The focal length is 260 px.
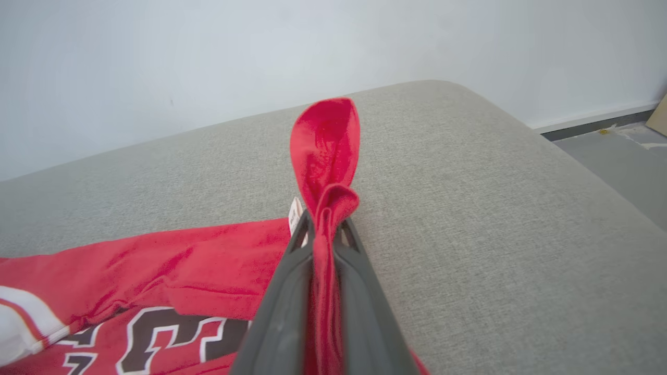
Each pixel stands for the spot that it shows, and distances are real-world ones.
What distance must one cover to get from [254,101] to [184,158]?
282 millimetres

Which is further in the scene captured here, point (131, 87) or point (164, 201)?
point (131, 87)

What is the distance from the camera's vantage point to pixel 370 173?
0.23 m

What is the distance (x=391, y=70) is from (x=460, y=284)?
0.51 m

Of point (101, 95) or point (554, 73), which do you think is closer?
point (101, 95)

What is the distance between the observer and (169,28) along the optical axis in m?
0.43

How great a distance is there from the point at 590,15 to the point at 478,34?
0.26 meters

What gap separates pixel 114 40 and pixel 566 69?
947 mm

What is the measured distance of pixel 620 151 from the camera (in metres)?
0.64

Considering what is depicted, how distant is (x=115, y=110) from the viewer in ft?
1.64

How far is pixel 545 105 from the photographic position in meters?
0.64

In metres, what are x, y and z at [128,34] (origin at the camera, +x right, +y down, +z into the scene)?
(-0.354, -0.296, 0.422)

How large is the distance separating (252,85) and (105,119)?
1.026ft

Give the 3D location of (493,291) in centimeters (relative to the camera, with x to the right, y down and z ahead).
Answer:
(9.5, 5.1, 15.1)

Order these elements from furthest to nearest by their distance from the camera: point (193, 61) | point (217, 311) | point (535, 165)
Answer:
point (193, 61)
point (535, 165)
point (217, 311)

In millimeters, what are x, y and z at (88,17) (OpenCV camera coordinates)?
(-407, -312, 396)

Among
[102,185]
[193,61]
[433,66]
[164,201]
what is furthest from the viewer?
[433,66]

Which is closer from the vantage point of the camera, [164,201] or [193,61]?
[164,201]

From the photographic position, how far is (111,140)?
21.14 inches

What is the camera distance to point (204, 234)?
0.20 m

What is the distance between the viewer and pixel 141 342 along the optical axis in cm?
14.6

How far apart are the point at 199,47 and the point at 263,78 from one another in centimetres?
12.0

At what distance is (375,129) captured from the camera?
11.39 inches
